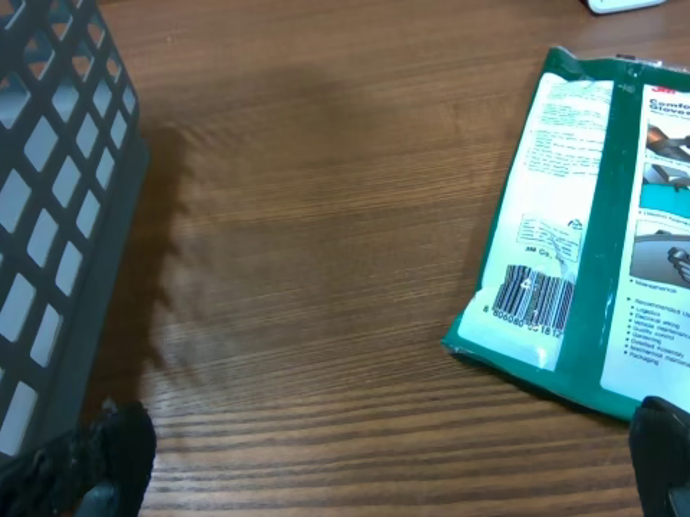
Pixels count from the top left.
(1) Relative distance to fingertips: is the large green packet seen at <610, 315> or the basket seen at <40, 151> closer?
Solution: large green packet
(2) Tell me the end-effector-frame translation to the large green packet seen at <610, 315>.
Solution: right 4.1 inches / down 2.0 inches / forward 4.8 inches
